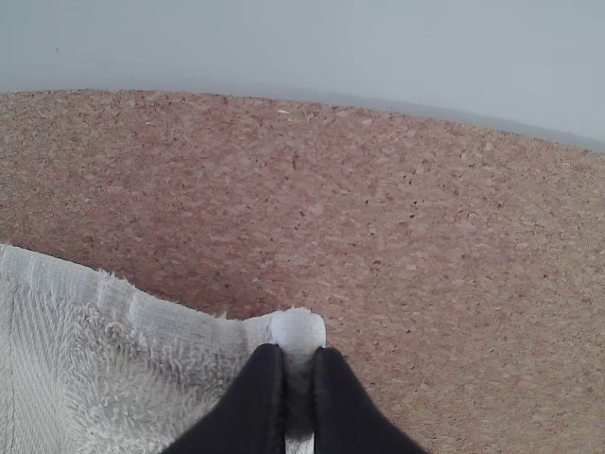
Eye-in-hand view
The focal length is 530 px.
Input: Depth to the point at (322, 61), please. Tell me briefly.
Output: That's 4.6 inches.
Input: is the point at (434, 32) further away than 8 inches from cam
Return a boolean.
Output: False
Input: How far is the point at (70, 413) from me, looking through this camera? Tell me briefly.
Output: It's about 4.2 inches away.
